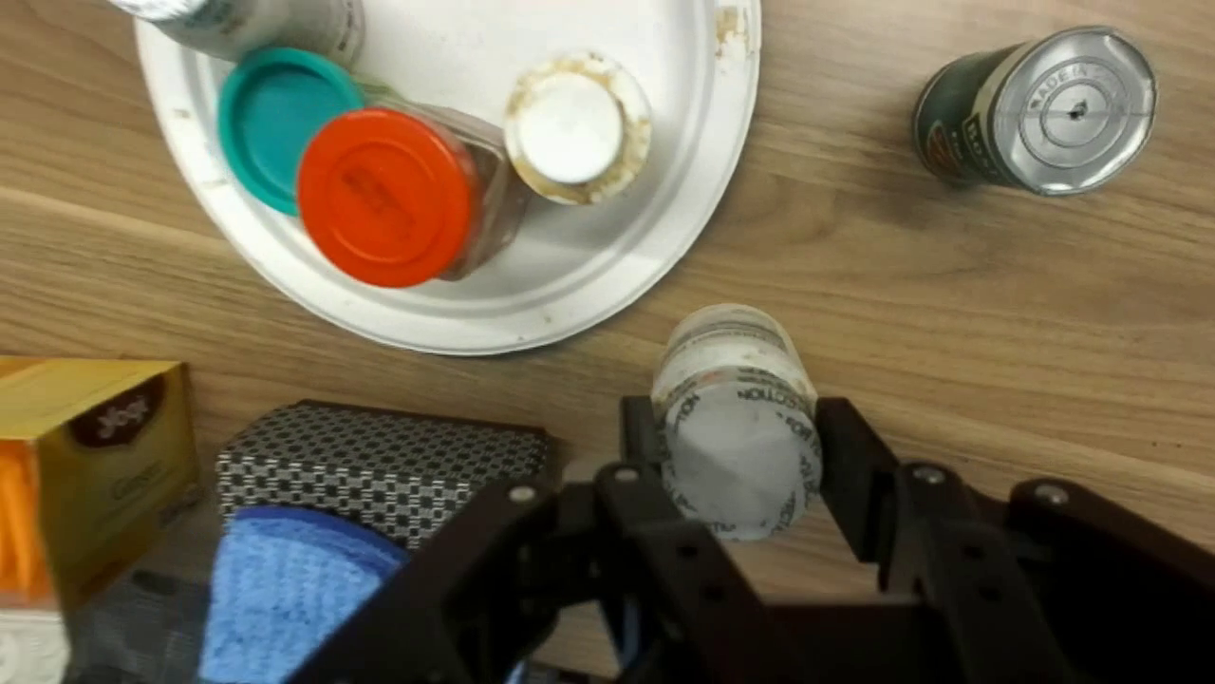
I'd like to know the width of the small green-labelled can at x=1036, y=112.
4.4cm
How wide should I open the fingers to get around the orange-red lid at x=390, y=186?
4.3cm
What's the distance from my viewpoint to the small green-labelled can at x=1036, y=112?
19.7cm
